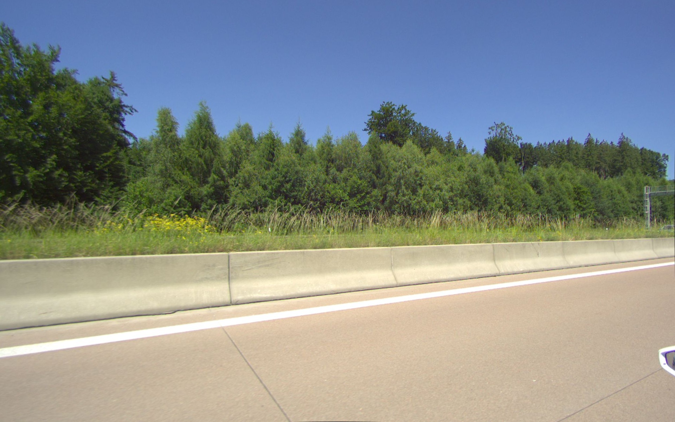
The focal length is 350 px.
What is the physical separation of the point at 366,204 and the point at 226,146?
18.1 meters

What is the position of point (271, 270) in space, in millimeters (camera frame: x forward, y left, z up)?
(6224, 1237, -990)

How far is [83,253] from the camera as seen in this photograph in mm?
5166

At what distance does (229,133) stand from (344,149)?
14.4m

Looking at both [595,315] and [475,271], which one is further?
[475,271]

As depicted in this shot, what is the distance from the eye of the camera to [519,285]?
7.60 meters

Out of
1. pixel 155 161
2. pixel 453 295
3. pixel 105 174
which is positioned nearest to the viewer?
pixel 453 295

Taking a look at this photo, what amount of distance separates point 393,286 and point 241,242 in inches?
126

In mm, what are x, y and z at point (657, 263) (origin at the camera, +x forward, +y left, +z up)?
(11871, -10876, -1633)

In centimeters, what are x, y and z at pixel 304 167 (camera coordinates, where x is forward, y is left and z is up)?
(4158, 421, 529)

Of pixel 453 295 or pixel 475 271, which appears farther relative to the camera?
pixel 475 271

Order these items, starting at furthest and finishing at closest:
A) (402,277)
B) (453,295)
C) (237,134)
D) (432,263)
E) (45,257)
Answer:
1. (237,134)
2. (432,263)
3. (402,277)
4. (453,295)
5. (45,257)

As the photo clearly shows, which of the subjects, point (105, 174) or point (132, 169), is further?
point (132, 169)

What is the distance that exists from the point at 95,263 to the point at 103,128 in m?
36.5

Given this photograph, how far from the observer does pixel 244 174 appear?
38964mm

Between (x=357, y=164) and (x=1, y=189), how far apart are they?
35.0m

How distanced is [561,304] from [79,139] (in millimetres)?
39892

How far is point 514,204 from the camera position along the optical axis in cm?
5878

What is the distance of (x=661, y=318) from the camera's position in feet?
17.3

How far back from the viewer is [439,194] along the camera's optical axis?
49.4 meters

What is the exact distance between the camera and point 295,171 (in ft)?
130

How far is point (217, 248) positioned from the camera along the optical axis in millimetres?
6038

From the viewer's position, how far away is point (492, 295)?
21.7ft
